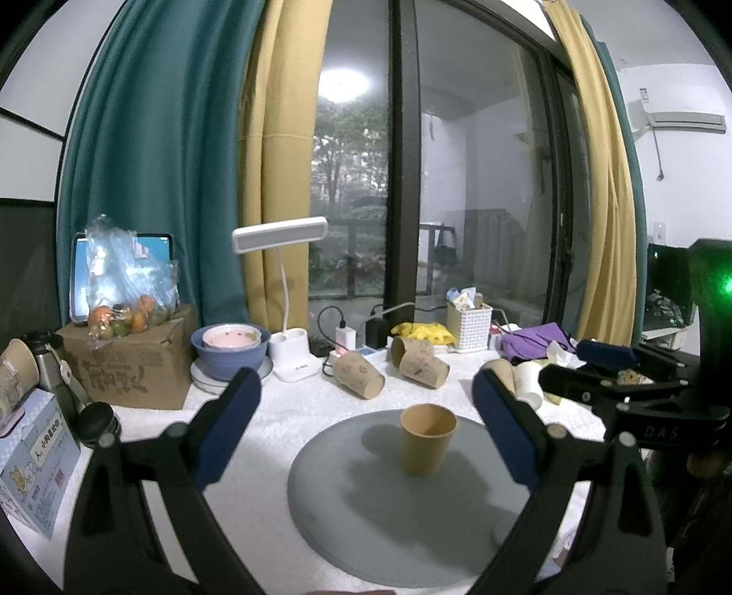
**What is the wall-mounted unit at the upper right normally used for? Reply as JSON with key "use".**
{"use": "cooling or heating the air in a room"}

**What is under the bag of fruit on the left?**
A brown cardboard box

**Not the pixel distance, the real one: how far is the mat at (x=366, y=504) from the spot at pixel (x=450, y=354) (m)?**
0.497m

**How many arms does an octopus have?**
Eight

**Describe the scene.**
A cluttered white-covered table stands in front of tall, dark-framed windows with teal and yellow curtains. A tan cup stands on a round grey mat in the middle, with more cups, a basket, bowls and boxes around it. Dark robotic gripper parts are visible in the foreground and on the right.

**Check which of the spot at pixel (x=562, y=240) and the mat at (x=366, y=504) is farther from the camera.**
the spot at pixel (x=562, y=240)

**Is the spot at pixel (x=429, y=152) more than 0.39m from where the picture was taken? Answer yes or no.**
yes

